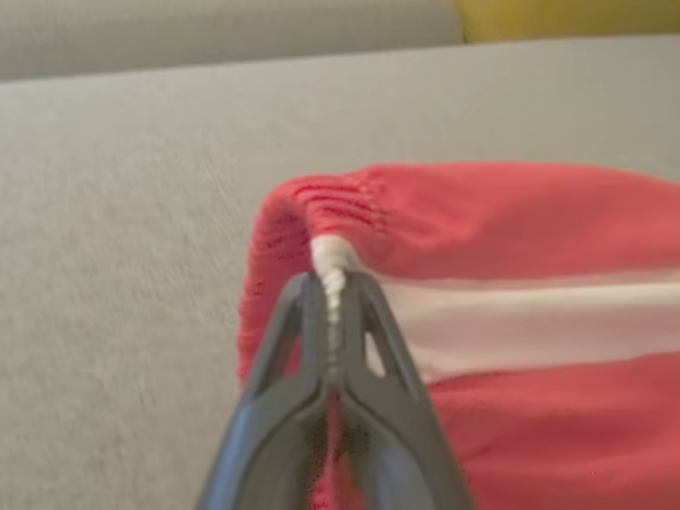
Input: How far is the spot at pixel [145, 46] from me, looking through this camera? Measure in inches. Round it.
Output: 21 inches
Input: Say the depth of the spot at pixel [125, 193]. Measure in inches. Round it.
Output: 11 inches
Input: what depth is the spot at pixel [615, 31] at
Measure in inches. Round it.
Output: 28 inches
Input: How far into the scene is the spot at pixel [392, 149], counting from the camera? Measure in inches. Round it.
Output: 13 inches
Input: What distance separates the spot at pixel [190, 145] from the camera? Measure in inches. Round it.
Output: 12 inches
Input: i need the depth for the spot at pixel [170, 167]
Measure in inches. Round it.
Output: 12 inches
